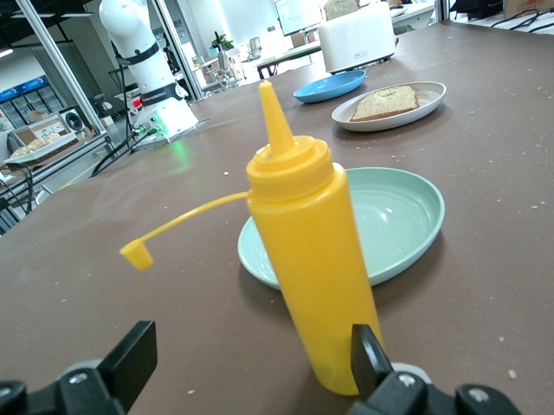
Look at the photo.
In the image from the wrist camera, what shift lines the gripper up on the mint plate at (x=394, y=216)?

right by 5.0in; up by 1.3in

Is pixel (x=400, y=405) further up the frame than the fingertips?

no

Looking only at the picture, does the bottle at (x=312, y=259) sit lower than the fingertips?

no

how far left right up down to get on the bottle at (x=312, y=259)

right by 1.0in; up by 1.5in

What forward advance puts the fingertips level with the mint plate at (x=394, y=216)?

6.8in

